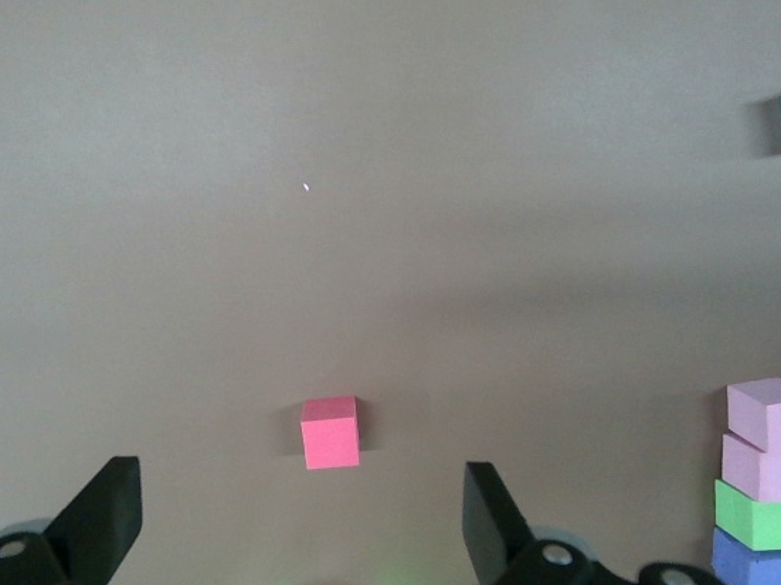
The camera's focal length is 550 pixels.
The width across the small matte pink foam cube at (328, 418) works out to 6.3 cm.
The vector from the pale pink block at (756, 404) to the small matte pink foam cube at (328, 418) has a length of 48.5 cm.
